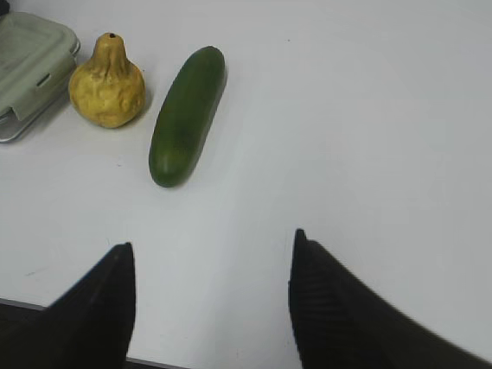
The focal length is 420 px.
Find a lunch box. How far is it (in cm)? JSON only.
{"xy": [3, 73], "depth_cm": 39.9}
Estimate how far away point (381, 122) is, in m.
0.440
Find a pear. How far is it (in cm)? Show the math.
Location: (107, 83)
Edges: (90, 58), (127, 123)
Span in the image = √((127 − 90)² + (123 − 58)²) = 75 px
Real span ≈ 6.8 cm
Depth = focal length × real span / span in the image = 420 × 6.8 / 75 = 38.1 cm
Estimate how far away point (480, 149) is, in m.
0.415
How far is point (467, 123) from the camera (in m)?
0.435
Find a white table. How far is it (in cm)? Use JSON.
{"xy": [354, 118], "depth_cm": 44.5}
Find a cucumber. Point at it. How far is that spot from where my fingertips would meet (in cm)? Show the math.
Where the fingertips would meet: at (213, 269), depth ≈ 12.1 cm
Cucumber: at (187, 116), depth ≈ 39.9 cm
Ahead = object depth − fingertip depth = 39.9 − 12.1 = 27.8 cm
Right of the fingertips ≈ -2.7 cm
Down from the fingertips ≈ -8.6 cm
Distance = √(ahead² + right² + down²) = √(27.8² + (-2.7)² + (-8.6)²) = 29.2 cm
